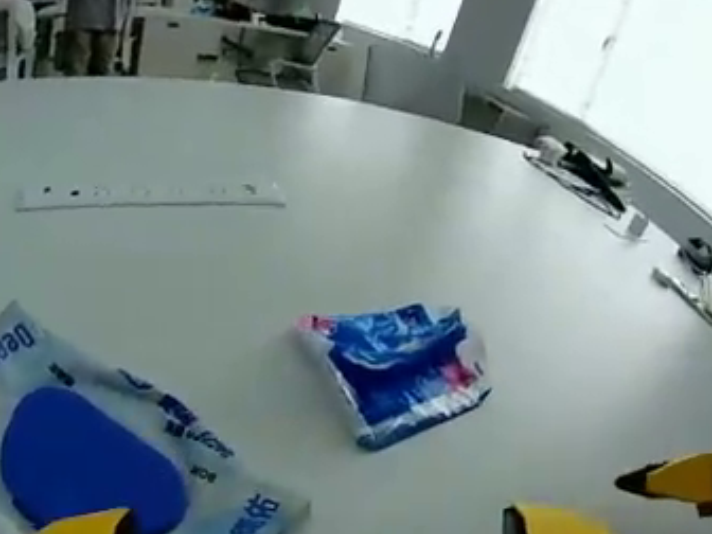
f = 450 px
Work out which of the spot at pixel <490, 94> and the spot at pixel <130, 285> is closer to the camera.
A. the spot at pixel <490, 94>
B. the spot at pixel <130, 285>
B.

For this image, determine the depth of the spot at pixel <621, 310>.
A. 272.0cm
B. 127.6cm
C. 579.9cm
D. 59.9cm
D.

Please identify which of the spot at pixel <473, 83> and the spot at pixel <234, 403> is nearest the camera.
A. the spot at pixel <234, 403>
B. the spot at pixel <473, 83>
A.

